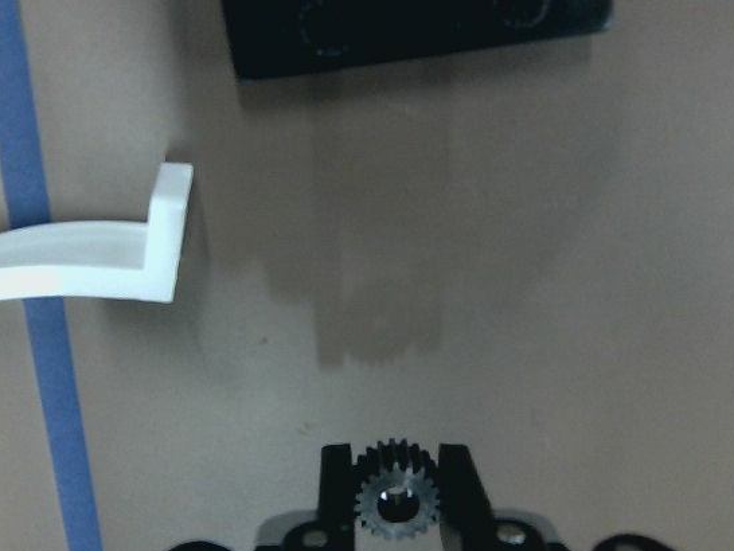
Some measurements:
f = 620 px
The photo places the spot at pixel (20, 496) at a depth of 7.1 inches.
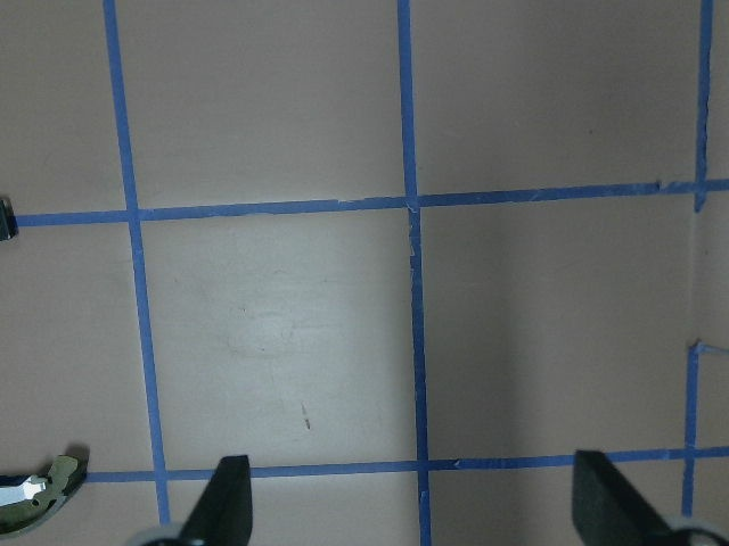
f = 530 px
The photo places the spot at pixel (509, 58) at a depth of 17.0 inches.
